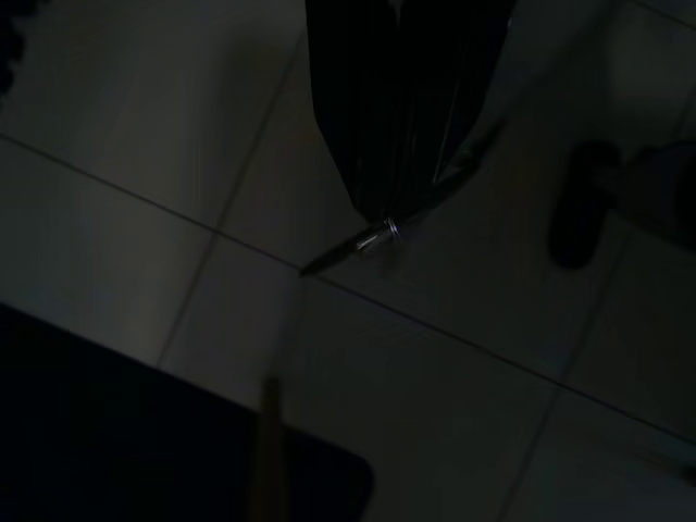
1. Give me the direct distance from the point at column 250, row 183 to the point at column 525, row 381. (in centimetres) Just the number.
52.0
2. Give me the direct distance from the point at column 222, row 174 to the point at column 412, row 349. (in centimetres) Just the number.
39.3
3. Give me the direct distance from the point at column 157, row 358 to the point at column 444, row 351. (in centimetres) Just the number.
44.6
